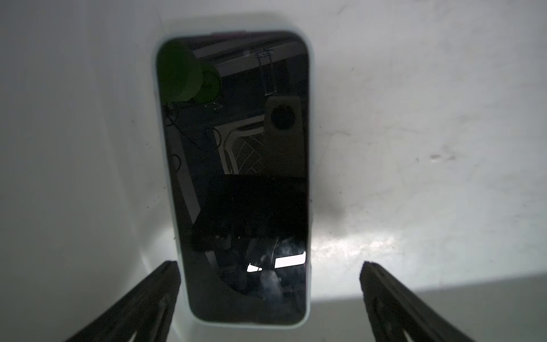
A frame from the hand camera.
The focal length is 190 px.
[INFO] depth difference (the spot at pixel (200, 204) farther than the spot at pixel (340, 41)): 2.2cm
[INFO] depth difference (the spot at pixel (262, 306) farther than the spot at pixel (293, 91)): 2.7cm
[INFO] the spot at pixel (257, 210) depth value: 10.8cm
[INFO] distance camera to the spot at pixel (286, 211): 10.7cm
